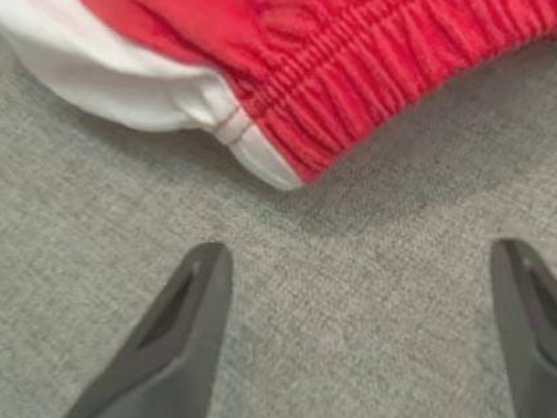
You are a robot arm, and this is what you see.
I'm trying to figure out how much farther back point x=148, y=100 is than point x=152, y=370. Any idea? I need it in m.
0.041

I'm trying to figure out how much farther back point x=76, y=282 is than point x=423, y=52. Any idea? I need it in m.
0.027

Tell me how far into the scene point x=242, y=348 sits, measured from the camera. I need it in m.
0.115

I want to know how far point x=44, y=336 is from the camera. I need it in m.
0.125

